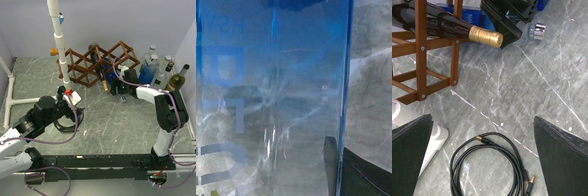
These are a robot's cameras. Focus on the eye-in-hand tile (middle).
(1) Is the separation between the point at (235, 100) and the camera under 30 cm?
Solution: Yes
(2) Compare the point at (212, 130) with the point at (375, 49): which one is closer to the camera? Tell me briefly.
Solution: The point at (212, 130), it seems.
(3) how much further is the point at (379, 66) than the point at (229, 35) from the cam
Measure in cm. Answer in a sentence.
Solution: The point at (379, 66) is farther by 6.1 cm.
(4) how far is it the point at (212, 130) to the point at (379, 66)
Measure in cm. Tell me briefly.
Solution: Close to 10.8 cm.
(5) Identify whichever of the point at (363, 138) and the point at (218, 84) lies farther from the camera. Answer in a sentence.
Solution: The point at (363, 138) is further.
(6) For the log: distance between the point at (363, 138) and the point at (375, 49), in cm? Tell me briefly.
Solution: Somewhere around 5.4 cm.
